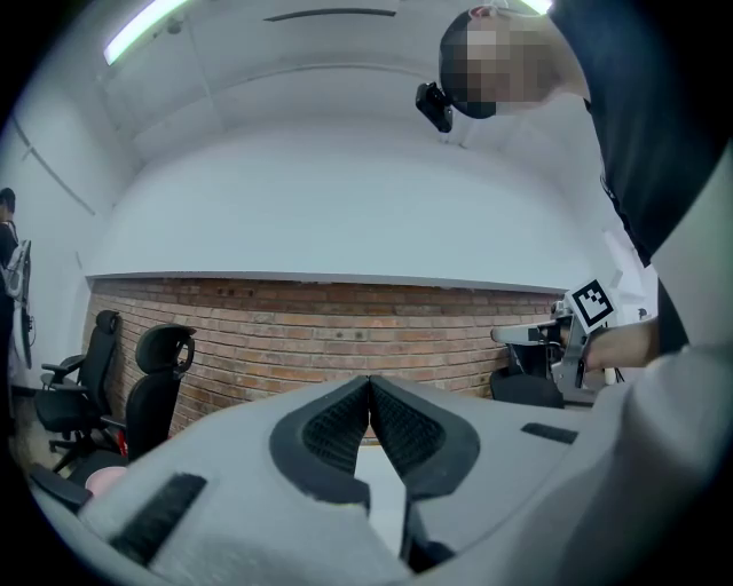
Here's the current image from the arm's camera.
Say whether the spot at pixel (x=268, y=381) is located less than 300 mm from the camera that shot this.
No
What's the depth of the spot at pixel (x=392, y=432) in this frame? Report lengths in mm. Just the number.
80
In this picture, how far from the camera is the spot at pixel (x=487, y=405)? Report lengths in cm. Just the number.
6.0
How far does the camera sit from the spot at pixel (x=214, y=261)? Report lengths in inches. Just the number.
26.1
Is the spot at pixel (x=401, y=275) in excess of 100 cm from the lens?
No
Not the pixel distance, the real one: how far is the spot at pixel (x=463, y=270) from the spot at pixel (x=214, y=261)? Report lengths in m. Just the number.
1.176
